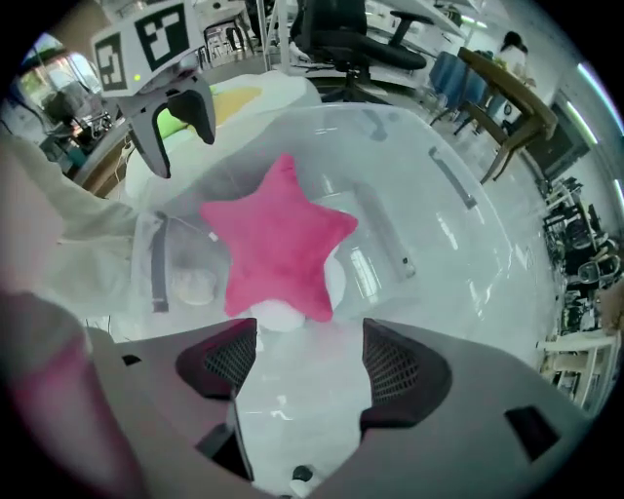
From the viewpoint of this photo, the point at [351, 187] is 50.8 cm away.
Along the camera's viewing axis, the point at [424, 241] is 36.6 cm out.
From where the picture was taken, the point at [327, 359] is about 34.0 cm away.
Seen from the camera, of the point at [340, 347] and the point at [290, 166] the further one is the point at [340, 347].
